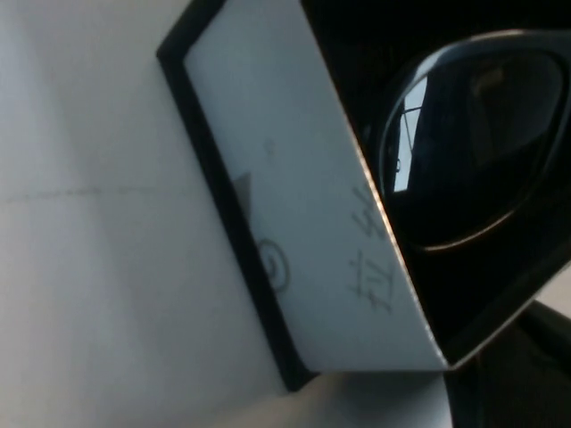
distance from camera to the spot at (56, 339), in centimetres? 7.6 cm
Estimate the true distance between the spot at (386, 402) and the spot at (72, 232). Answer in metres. 0.064 m
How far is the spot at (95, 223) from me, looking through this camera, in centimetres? 8.3 cm
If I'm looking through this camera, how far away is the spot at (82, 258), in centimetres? 8.0 cm
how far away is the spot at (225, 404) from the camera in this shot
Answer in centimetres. 8.6 cm
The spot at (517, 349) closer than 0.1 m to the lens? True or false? true
